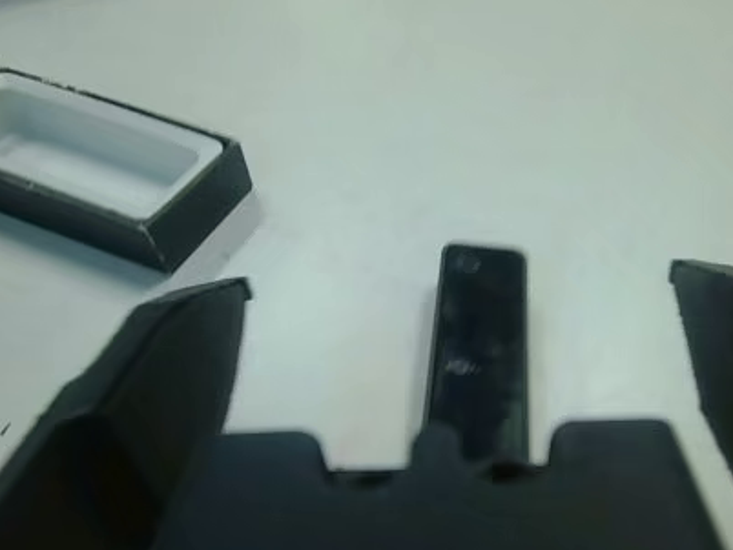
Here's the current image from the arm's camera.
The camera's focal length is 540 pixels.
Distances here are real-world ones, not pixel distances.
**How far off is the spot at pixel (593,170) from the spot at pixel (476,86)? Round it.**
7 centimetres

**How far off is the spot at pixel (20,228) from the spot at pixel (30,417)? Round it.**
8 centimetres

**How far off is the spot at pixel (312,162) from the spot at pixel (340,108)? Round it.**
4 centimetres

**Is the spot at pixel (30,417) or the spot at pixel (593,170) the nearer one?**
the spot at pixel (30,417)

